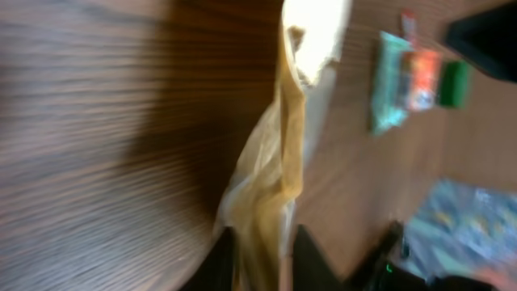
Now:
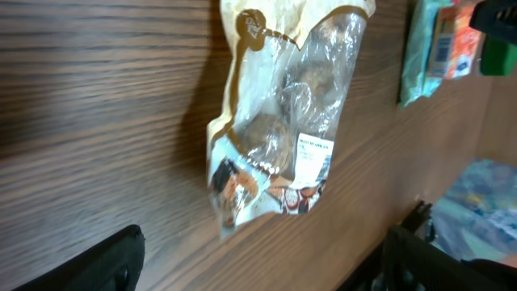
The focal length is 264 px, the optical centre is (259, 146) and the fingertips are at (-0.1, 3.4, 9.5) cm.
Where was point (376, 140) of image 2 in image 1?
[353, 164]
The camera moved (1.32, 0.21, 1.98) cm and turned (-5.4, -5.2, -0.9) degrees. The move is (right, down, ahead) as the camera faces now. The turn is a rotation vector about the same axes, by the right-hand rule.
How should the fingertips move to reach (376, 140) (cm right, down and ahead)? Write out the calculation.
Same point in image 1: (353, 164)
Lens distortion: small
Without the rotation = (353, 164) rotated by (5.4, 5.2, 0.9) degrees = (381, 141)
Shift in x = 381 − 376 = 5 px, too small to triangulate
Depth ≈ 31.8 cm
Right of the camera ≈ 14.3 cm
Down from the camera ≈ -0.7 cm
Offset = (right, down, depth) − fingertips = (14.3, -0.7, 31.8) − (-0.1, 3.4, 9.5) = (14.4, -4.1, 22.3) cm
If I closed now, would that point be between the fingertips? no
